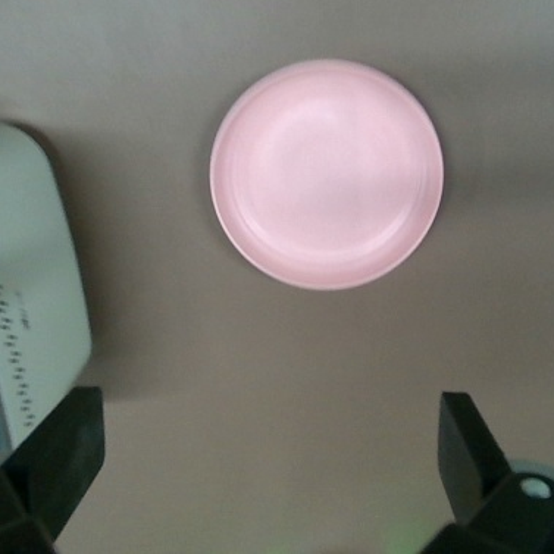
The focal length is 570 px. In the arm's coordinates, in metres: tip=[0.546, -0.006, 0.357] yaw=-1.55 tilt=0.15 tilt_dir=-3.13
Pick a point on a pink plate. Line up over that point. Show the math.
Pink plate: at (326, 174)
Where the gripper would land: (297, 182)
Error right in the picture ≈ 0.026 m
Error up in the picture ≈ 0.007 m
Picture right, in the arm's axes = (cos(yaw), sin(yaw)) = (cos(-1.55), sin(-1.55)) = (0.021, -1.000)
Picture up, in the arm's axes = (-sin(yaw), cos(yaw)) = (1.000, 0.021)
Move = error right × picture right + error up × picture up = 0.026 × (0.021, -1.000) + 0.007 × (1.000, 0.021) = (0.008, -0.026) m
Target = tip + move = (0.546, -0.006) + (0.008, -0.026) = (0.554, -0.032) m
Length of the move = √(0.008² + (-0.026)²) = 0.027 m
Lined up before the move (within 0.02 m)? 0.027 ≥ 0.02, so no
